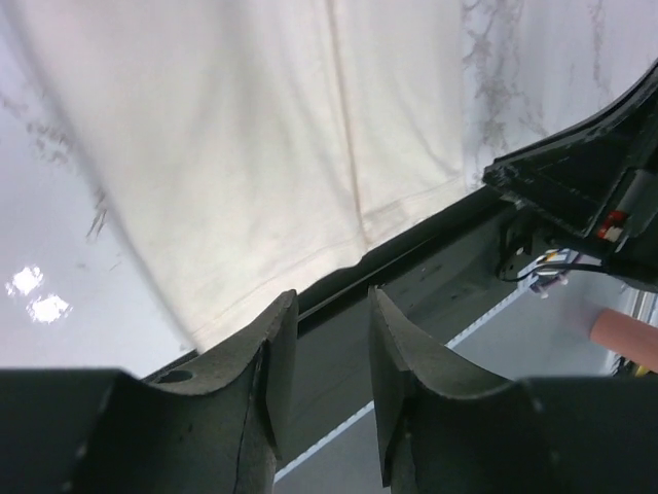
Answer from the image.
point [412, 284] z-depth (inches):
13.9
lens-to-point [499, 223] distance (inches):
15.5
point [486, 179] z distance from camera (inches):
11.9
depth reading for point [428, 395] (inches):
2.3
point [403, 378] observed depth (inches):
2.9
point [341, 227] depth value (inches):
11.1
